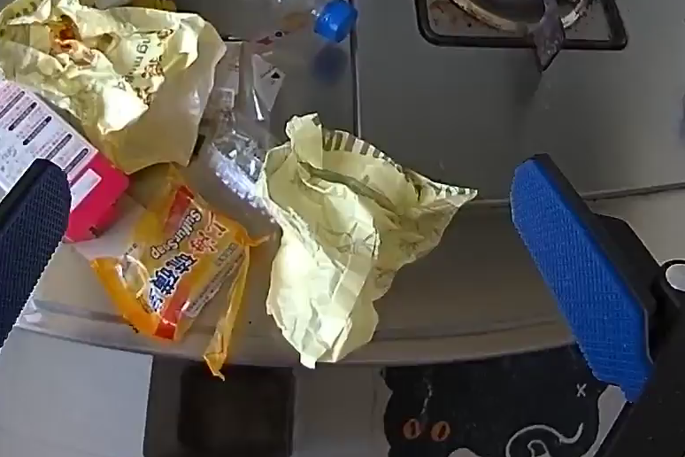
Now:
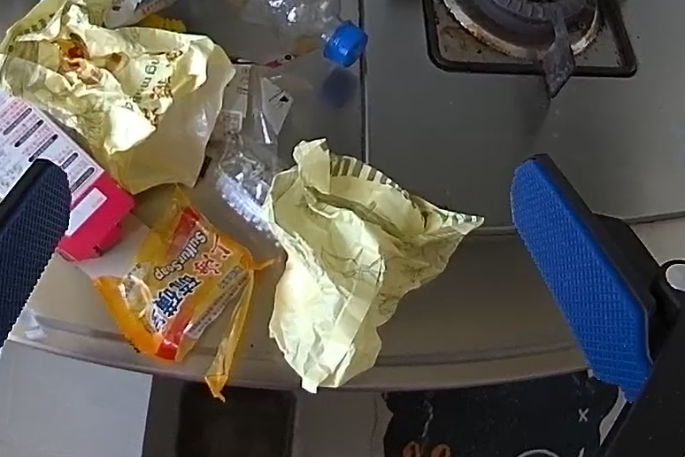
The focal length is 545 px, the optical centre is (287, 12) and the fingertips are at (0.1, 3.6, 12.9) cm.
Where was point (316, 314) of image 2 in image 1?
[312, 289]
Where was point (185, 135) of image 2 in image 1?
[178, 113]
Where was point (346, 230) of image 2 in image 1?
[340, 205]
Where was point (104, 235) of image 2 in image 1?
[100, 215]
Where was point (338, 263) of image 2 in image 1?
[333, 237]
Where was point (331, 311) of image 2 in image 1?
[328, 286]
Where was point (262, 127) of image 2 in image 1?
[254, 104]
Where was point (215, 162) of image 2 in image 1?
[208, 140]
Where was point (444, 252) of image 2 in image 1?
[439, 225]
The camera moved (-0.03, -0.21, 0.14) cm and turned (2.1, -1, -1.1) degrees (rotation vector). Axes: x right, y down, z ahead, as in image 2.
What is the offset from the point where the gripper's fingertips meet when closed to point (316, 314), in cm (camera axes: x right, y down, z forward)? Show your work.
In image 1: (312, 289)
Lens distortion: too large to triangulate
Depth by eye ≈ 24.9 cm
Right of the camera ≈ 1.5 cm
Down from the camera ≈ 15.5 cm
Offset = (right, down, depth) - fingertips = (1.5, 15.5, 24.9) - (0.1, 3.6, 12.9) = (1.4, 11.9, 12.0) cm
Between the fingers? no
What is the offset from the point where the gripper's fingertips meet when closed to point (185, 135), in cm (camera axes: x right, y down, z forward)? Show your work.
In image 1: (178, 113)
Lens distortion: small
With the camera's turn undone = (178, 113) rotated by (-2.1, 1, 1.1) degrees = (185, 131)
Disparity in y = 131 - 135 = -4 px, too small to triangulate
Depth by eye ≈ 32.1 cm
Right of the camera ≈ -6.2 cm
Down from the camera ≈ 7.5 cm
Offset = (right, down, depth) - fingertips = (-6.2, 7.5, 32.1) - (0.1, 3.6, 12.9) = (-6.3, 3.9, 19.2) cm
Between the fingers? no
